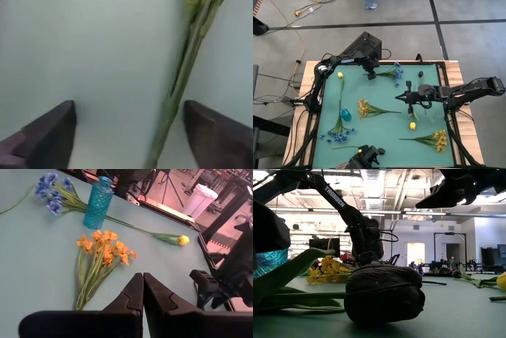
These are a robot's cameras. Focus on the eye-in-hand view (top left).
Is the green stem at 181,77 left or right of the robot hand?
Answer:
right
